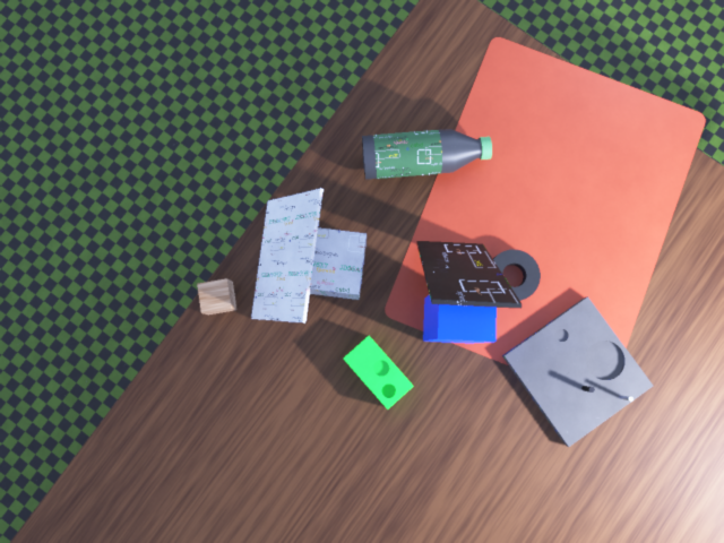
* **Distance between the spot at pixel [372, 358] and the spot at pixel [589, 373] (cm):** 28.6 cm
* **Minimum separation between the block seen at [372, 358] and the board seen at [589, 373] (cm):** 12.6 cm
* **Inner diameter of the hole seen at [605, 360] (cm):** 5.2 cm
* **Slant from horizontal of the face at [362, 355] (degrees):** 0°
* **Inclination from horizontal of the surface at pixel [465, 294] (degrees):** 67°
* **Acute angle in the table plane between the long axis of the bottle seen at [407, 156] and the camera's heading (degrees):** 86°
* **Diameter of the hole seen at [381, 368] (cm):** 2.1 cm
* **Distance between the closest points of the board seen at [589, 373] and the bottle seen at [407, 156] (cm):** 22.4 cm
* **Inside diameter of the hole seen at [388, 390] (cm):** 1.8 cm
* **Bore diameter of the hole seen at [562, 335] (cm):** 1.7 cm
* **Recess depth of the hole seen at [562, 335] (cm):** 0.3 cm
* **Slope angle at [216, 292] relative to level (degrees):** 0°
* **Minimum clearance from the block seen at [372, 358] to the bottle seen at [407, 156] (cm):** 20.8 cm
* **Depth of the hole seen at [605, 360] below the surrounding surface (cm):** 0.6 cm
